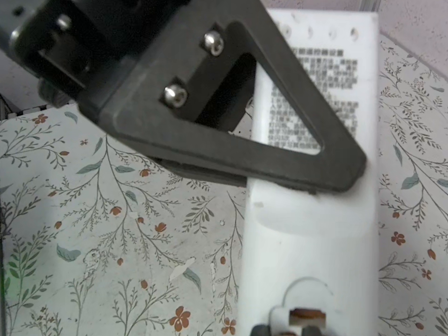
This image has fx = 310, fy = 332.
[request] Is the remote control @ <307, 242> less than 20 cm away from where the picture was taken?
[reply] yes
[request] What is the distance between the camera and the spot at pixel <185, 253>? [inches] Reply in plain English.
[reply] The camera is separated from the spot at pixel <185, 253> by 13.7 in.
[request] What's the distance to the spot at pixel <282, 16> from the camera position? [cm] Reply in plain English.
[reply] Measured from the camera, the spot at pixel <282, 16> is 12.3 cm away.
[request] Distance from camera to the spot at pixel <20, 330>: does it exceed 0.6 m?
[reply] no
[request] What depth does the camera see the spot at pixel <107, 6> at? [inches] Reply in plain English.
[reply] The camera is separated from the spot at pixel <107, 6> by 3.8 in.
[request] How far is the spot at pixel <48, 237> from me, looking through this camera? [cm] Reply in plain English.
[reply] The distance from the camera to the spot at pixel <48, 237> is 37.4 cm.
